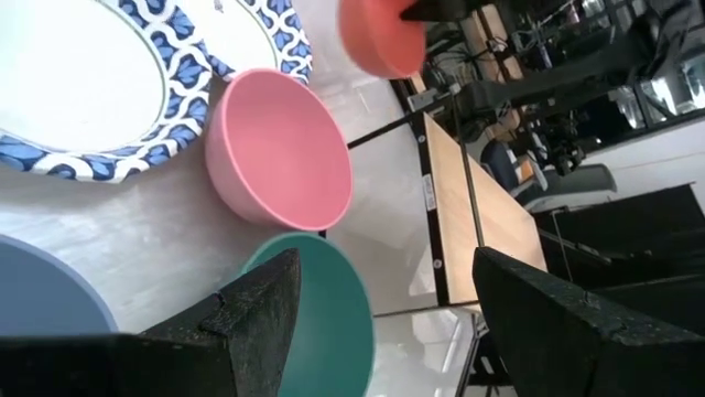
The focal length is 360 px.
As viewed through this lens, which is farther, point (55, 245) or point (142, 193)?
point (142, 193)

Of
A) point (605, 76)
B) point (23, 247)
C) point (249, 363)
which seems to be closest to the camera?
point (249, 363)

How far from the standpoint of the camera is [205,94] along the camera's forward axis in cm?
30.3

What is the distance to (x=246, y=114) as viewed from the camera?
35.1cm

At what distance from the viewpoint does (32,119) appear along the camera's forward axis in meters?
0.237

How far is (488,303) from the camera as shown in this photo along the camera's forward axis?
0.314 ft

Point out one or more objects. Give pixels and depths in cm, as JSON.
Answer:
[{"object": "dark green bowl", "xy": [325, 314], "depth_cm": 34.9}]

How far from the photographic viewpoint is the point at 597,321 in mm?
61

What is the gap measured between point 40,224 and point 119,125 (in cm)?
9.4

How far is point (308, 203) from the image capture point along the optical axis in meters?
0.374

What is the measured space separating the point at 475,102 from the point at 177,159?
20.17 inches

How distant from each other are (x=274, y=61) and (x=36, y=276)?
0.366 meters

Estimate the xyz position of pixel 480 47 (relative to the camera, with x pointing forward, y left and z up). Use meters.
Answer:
(2.086, -0.735, 0.907)

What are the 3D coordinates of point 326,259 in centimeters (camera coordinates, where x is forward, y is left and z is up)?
(33.7, 2.8, -5.4)

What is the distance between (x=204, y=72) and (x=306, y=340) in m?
0.263

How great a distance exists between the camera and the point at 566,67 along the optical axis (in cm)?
59.7

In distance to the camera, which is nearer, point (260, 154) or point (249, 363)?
point (249, 363)

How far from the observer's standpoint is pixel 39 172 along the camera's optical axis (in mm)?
205
